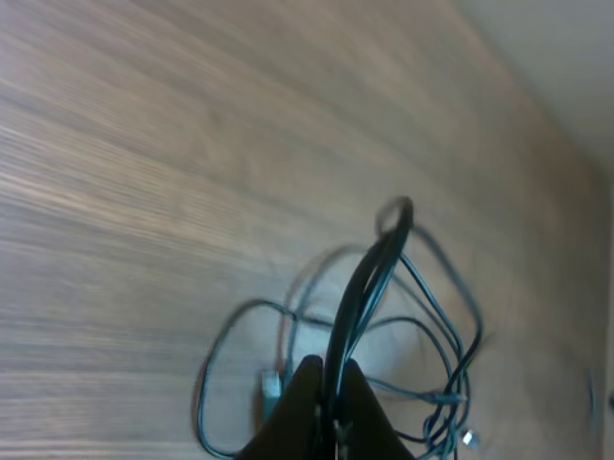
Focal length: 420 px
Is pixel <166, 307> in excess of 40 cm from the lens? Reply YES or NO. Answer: NO.
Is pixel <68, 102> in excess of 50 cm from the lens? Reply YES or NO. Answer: NO.
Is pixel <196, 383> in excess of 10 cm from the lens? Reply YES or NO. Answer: YES.
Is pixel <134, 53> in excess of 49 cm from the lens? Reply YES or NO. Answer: NO.
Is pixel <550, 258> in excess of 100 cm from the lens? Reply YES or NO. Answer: NO.
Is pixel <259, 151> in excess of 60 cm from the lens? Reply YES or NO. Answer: NO.
